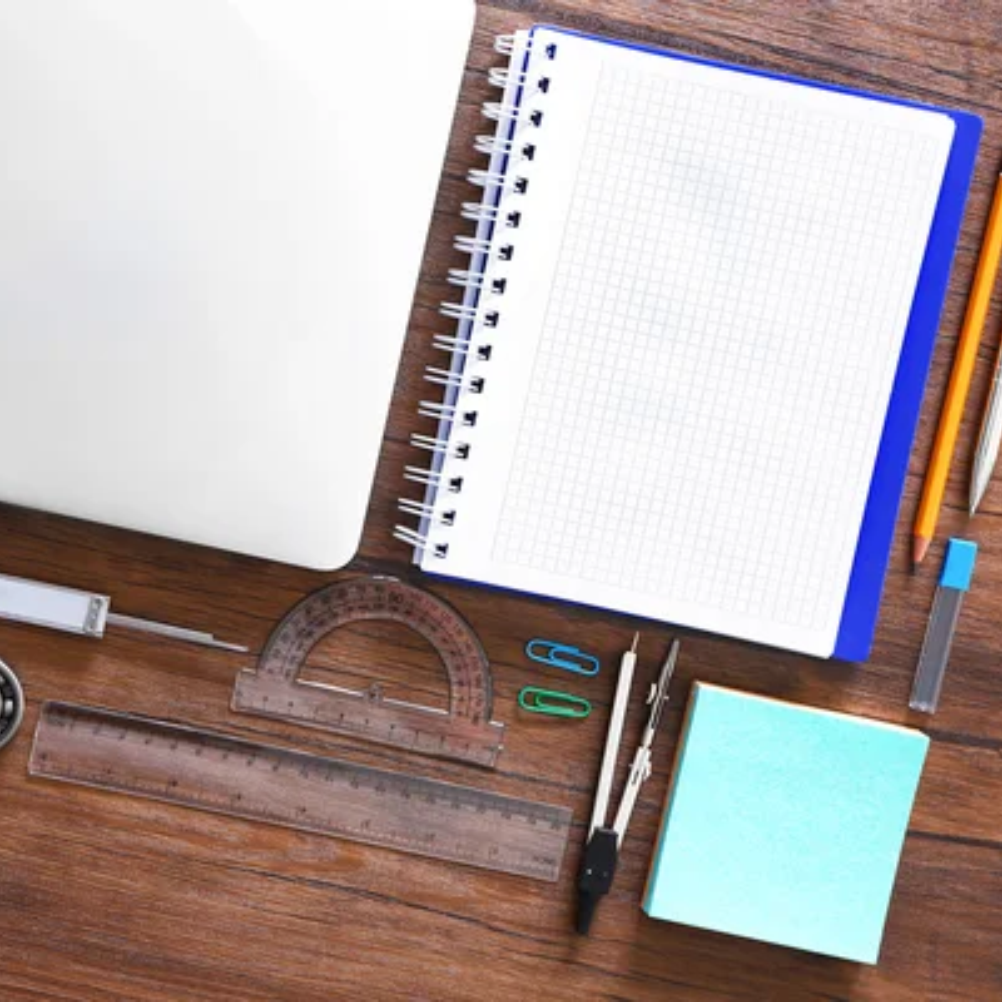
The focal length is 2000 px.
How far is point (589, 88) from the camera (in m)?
0.752
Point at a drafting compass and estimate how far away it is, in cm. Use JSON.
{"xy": [640, 775], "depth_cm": 77.5}
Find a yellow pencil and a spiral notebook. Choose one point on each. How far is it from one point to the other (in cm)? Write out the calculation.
Yellow pencil: pixel (968, 356), depth ≈ 77.5 cm
Spiral notebook: pixel (690, 339), depth ≈ 76.1 cm
Offset across the image ≈ 11.0 cm
Depth offset = 77.5 - 76.1 = 1.4 cm
Straight-line distance = √(offset across the image² + depth offset²) = √(11.0² + 1.4²) = 11.1 cm
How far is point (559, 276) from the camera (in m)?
0.757
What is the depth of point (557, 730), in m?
0.782
